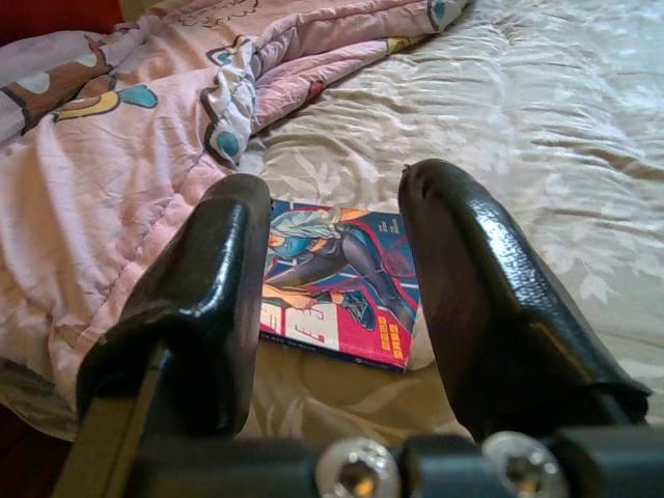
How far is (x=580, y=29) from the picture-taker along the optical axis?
0.717 meters

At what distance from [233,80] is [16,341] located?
344 mm

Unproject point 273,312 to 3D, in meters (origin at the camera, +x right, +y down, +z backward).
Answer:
(-0.043, 0.052, -0.332)

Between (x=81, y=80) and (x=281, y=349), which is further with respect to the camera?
(x=81, y=80)

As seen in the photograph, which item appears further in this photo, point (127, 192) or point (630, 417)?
point (127, 192)

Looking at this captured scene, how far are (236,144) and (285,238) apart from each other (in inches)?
5.80

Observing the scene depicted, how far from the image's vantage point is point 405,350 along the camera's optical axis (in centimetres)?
30.5

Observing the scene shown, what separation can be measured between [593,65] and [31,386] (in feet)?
2.689

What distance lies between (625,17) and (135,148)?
84.8 centimetres

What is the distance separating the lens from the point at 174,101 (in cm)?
46.1

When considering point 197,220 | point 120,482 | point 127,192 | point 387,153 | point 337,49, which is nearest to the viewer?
point 120,482

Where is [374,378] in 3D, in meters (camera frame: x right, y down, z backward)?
(0.034, 0.096, -0.306)

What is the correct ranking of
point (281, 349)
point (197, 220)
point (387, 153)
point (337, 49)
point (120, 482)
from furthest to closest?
point (337, 49)
point (387, 153)
point (281, 349)
point (197, 220)
point (120, 482)

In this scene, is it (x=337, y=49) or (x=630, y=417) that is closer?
(x=630, y=417)

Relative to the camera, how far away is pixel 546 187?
0.441 meters

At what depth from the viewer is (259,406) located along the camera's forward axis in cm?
31.9

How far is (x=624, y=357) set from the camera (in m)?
0.305

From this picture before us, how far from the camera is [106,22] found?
2.455 ft

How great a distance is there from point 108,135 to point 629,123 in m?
0.605

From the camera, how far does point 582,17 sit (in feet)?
2.468

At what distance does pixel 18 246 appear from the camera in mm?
348

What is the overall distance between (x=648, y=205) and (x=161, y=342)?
495 millimetres

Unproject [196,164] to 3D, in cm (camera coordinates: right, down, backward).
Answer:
(-13.8, -8.7, -44.0)
